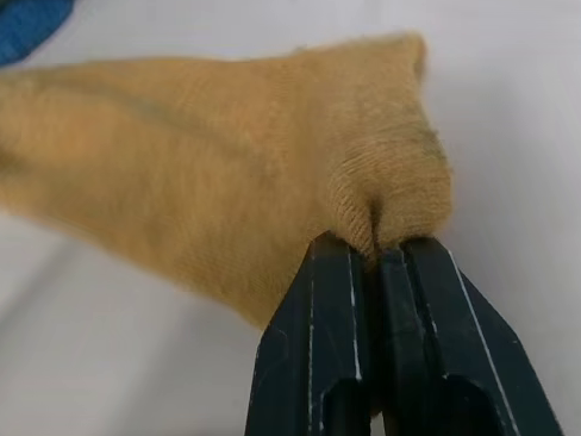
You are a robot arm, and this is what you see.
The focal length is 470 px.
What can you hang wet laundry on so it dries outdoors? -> A clothesline
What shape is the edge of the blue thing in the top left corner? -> Curved
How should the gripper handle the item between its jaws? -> Hold it firmly and lift it slowly so the soft fabric doesn't slip or snag.
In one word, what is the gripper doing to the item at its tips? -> Grasping
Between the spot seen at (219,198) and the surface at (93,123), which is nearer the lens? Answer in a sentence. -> Between the surface at (93,123) and the spot seen at (219,198), the one that comes first in depth is the spot seen at (219,198).
